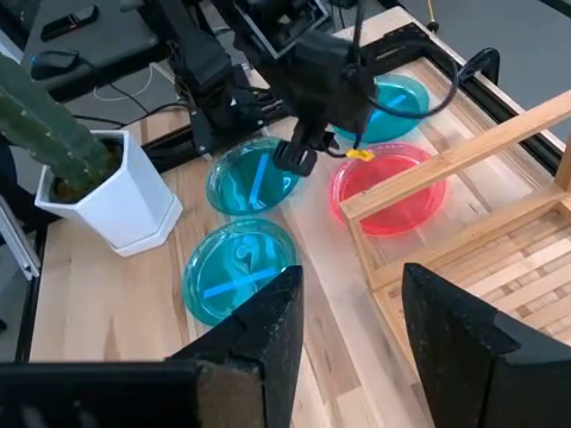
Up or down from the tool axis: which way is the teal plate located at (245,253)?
It's down.
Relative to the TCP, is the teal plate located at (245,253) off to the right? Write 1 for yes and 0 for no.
0
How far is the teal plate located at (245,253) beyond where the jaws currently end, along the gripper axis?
Looks like 38 centimeters.
